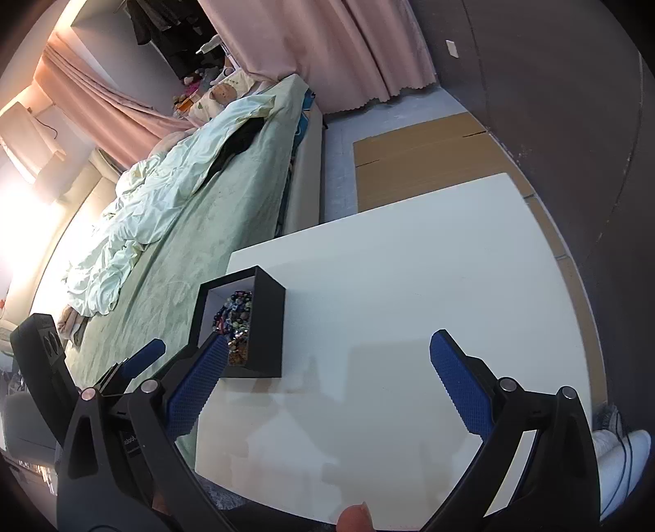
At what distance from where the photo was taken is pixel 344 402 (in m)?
0.21

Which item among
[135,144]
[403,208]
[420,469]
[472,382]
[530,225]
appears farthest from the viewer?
[135,144]

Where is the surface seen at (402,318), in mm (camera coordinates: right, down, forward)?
(73, 55, 236)

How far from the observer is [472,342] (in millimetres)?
190

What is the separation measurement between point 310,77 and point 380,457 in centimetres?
173.5

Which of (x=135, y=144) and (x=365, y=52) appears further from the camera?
(x=135, y=144)

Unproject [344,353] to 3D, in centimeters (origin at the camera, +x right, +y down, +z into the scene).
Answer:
(1.7, 9.2, 24.4)

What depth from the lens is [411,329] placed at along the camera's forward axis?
22.6 centimetres

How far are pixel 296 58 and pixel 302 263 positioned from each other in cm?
152.2

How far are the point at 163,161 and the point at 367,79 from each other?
50.49 inches

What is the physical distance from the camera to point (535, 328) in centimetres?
16.2

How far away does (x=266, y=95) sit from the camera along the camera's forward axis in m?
0.73

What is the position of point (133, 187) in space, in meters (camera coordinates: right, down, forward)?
(-1.190, -0.460, 1.144)

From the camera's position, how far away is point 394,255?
0.909 feet

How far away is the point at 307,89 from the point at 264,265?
4.437ft

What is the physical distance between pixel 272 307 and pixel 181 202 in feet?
2.06

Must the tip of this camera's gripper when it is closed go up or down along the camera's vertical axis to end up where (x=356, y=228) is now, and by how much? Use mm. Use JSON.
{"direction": "up", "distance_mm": 80}

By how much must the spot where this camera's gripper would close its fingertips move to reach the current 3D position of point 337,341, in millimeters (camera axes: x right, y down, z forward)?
(9, 46, 125)

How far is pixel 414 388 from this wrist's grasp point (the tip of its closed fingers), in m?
0.12

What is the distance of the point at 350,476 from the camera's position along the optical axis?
0.17 metres

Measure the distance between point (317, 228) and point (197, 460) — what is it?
15.07 inches

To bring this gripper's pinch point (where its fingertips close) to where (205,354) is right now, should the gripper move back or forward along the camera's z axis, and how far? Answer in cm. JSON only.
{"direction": "back", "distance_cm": 4.2}

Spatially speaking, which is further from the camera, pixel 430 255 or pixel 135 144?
pixel 135 144

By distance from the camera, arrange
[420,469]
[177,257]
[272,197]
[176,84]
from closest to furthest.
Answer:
1. [420,469]
2. [177,257]
3. [272,197]
4. [176,84]

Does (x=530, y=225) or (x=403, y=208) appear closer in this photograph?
(x=530, y=225)

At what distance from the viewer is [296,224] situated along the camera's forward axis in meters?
0.71

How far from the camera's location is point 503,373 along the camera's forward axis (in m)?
0.16
